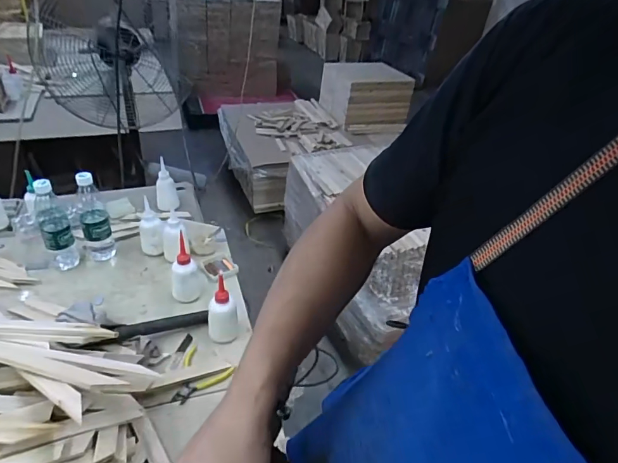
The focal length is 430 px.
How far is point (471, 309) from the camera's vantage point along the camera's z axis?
261mm

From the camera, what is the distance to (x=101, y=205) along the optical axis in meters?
1.17

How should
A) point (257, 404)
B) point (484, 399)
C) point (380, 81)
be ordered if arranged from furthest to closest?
point (380, 81)
point (257, 404)
point (484, 399)

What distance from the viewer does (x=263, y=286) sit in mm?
2110

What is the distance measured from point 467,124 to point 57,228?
0.99 metres

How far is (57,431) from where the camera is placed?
1.942 feet

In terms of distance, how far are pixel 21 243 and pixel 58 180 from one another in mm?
1488

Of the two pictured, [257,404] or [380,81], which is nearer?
[257,404]

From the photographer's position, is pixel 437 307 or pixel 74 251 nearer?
pixel 437 307

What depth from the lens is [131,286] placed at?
99.5 centimetres

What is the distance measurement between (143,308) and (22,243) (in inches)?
16.99

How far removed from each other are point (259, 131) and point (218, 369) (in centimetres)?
174.5

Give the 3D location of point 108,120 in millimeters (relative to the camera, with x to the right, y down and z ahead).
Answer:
(-754, -418, 1614)

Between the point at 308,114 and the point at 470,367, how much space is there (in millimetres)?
2450

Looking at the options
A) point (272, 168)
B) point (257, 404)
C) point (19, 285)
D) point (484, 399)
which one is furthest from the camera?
point (272, 168)

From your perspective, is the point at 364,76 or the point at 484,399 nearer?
the point at 484,399

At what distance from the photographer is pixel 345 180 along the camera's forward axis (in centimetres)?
181.8

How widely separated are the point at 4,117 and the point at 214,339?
161.5cm

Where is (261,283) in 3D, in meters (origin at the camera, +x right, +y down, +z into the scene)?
(-0.232, 0.257, 2.107)

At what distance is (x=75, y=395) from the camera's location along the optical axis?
58.6 cm

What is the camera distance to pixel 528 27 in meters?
0.28

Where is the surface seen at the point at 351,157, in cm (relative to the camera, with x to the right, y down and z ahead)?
(19.2, -33.9, 195.2)

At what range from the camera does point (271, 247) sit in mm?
2193
